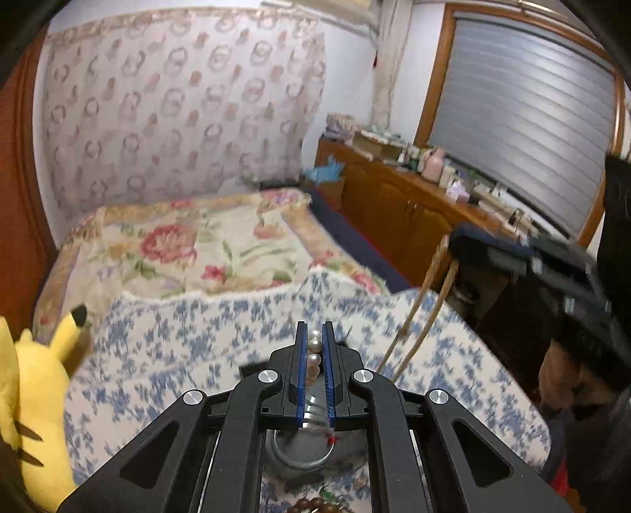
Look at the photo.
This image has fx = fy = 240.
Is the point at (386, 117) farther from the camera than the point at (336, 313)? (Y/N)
Y.
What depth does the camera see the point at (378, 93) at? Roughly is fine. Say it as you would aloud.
One hundred sixty-three centimetres.
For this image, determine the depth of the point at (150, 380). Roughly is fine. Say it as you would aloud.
Twenty-three centimetres.
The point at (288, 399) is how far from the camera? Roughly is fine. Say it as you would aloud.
Seven centimetres.
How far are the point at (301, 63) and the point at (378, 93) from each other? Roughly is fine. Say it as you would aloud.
Seventy centimetres.
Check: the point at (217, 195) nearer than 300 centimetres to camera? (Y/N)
Y.
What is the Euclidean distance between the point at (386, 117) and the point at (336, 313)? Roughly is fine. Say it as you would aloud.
One hundred eighty-five centimetres.
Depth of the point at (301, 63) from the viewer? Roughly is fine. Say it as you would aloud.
One hundred forty-three centimetres.
